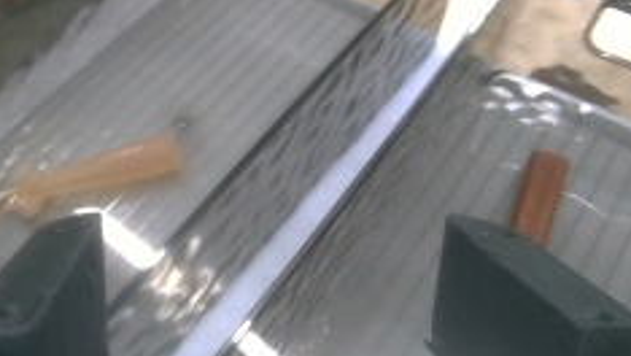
which of the point at <111, 311> and the point at <109, 273> does the camera see from farther away
the point at <109, 273>
The point at <109, 273> from the wooden-handled utensil at <540, 198>, distance?
approximately 7.7 inches
How far is the wooden-handled utensil at <540, 198> from me, looking through this camera?
approximately 10.9 inches
Is it the point at <370, 327> or the point at <589, 68> that's closer to the camera?
the point at <370, 327>
how far away is the point at <308, 74> from the camera in this shot
approximately 12.6 inches
